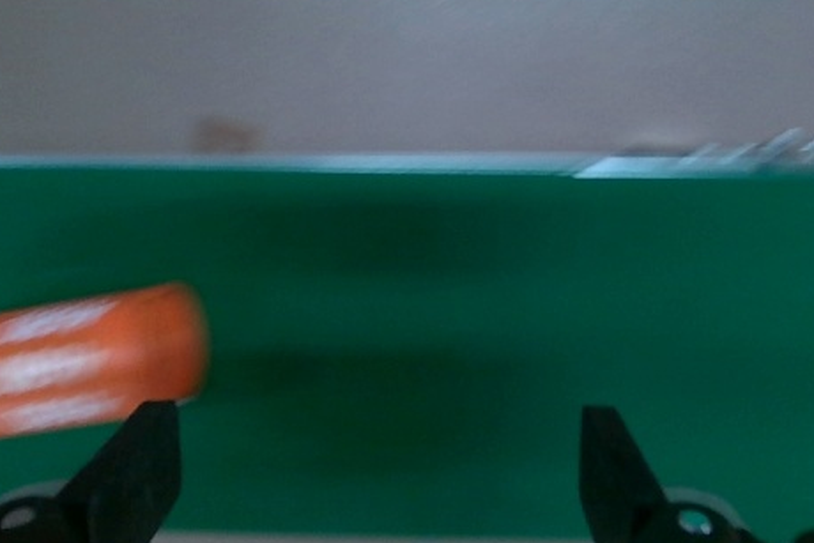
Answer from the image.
Gripper's leading side when heading for the orange cylinder @ (30,370), camera view: left or right?
A. right
B. left
B.
To bring the orange cylinder @ (30,370) to the middle of the view, should the viewport pan right or left?
A. right
B. left
B.
